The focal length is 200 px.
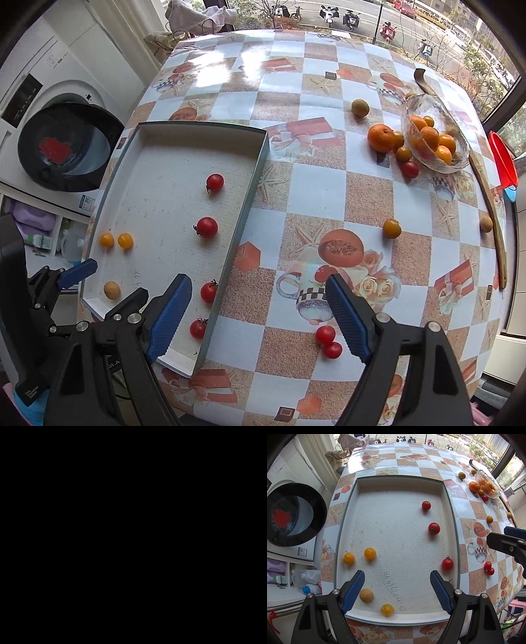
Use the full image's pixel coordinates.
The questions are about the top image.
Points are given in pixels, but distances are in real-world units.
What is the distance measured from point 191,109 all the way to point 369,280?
0.349 metres

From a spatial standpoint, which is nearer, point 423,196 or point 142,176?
point 423,196

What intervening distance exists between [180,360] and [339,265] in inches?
8.43

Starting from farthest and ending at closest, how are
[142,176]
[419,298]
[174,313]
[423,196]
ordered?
[142,176] → [423,196] → [419,298] → [174,313]

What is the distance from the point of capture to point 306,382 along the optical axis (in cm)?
17.5

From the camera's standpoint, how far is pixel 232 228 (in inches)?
8.75

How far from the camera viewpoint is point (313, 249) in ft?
0.683

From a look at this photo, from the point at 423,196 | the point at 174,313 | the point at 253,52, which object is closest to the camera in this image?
the point at 174,313

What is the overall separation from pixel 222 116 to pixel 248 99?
0.158 ft

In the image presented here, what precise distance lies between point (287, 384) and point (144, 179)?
0.329 metres

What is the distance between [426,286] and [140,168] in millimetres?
430

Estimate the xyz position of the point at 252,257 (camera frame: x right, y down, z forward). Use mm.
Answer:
(-6, 36, 215)

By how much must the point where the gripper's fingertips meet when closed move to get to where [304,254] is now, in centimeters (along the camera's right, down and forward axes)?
(4.8, -0.4, 7.9)

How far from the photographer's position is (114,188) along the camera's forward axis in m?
0.239

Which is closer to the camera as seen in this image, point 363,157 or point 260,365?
point 260,365

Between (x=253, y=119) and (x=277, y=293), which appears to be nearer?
(x=277, y=293)

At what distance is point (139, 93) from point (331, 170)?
141.6 cm

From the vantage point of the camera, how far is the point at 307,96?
253 mm

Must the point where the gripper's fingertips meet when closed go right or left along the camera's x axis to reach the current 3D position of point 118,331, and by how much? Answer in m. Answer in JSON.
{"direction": "left", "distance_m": 0.057}

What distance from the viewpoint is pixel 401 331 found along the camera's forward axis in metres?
0.060

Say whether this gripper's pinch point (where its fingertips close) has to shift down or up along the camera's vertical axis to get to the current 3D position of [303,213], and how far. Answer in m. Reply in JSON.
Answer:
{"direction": "up", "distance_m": 0.048}

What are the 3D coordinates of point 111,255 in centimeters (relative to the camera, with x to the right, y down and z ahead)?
(-21.6, 4.6, 23.7)

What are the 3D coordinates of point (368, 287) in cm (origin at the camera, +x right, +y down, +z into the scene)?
(12.1, 7.0, 19.0)

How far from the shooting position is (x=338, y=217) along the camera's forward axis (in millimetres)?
211

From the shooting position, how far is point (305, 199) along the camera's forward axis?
0.726 ft

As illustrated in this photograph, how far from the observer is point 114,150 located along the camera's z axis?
0.291 m

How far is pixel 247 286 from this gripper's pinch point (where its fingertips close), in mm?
87
